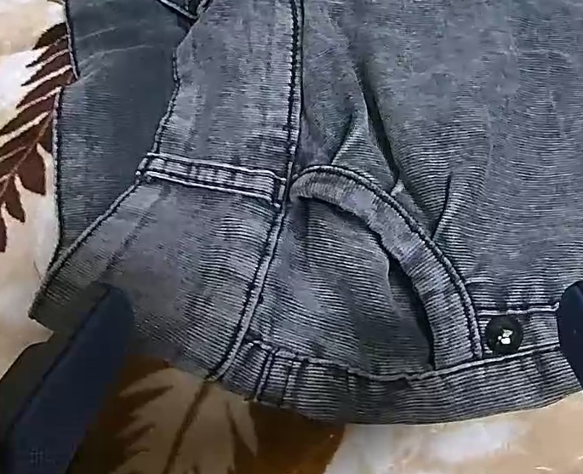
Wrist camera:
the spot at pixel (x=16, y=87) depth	25.5 cm
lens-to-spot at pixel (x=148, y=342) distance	17.5 cm
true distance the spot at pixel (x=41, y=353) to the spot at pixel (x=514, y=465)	17.1 cm
